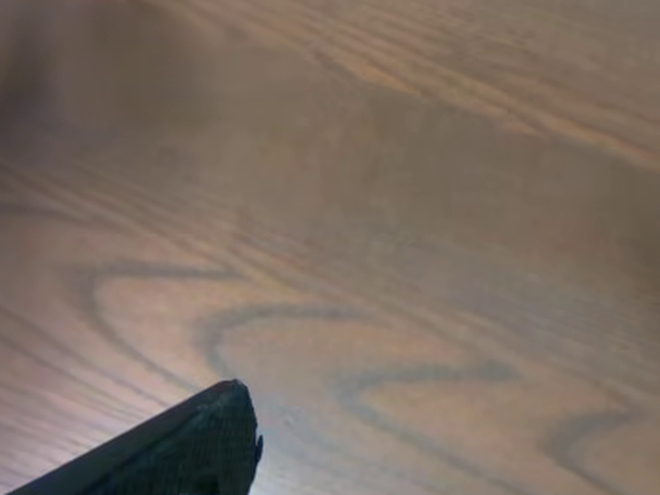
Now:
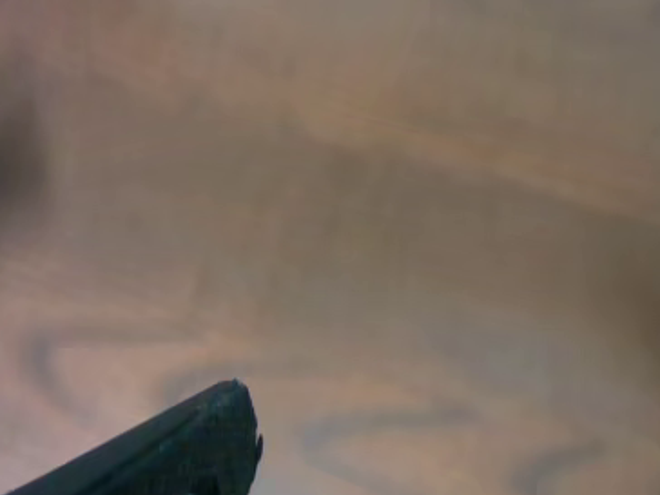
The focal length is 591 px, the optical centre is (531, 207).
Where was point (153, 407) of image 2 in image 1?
[194, 343]
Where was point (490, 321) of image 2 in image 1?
[529, 279]
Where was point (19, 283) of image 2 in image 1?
[65, 213]
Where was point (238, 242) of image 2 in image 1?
[277, 182]
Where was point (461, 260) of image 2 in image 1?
[502, 213]
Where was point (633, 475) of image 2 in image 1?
out of view
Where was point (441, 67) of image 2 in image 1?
[488, 8]
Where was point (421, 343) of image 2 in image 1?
[458, 297]
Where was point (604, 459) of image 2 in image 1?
[637, 425]
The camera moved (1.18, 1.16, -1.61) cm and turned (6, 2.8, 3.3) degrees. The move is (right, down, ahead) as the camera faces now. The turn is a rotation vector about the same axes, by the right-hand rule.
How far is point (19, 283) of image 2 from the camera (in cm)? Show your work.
Same point in image 1: (65, 213)
Lens distortion: too large to triangulate
Depth by eye ~ 40.4 cm
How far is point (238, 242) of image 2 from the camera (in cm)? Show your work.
Same point in image 1: (277, 182)
Lens distortion: small
Corrected for the turn = (277, 182) rotated by (-6, -2.8, -3.3) degrees = (242, 260)
Shift in y = 260 - 242 = 18 px
Pixels from centre = 260 - 207 = 53 px
Depth = (focal length * move down - pixels from centre * move ahead) / shift = (591 * 1.16 - 53 * (-1.61)) / 18 = (685.56 - (-85.33)) / 18 = 770.89 / 18 = 42.8 cm
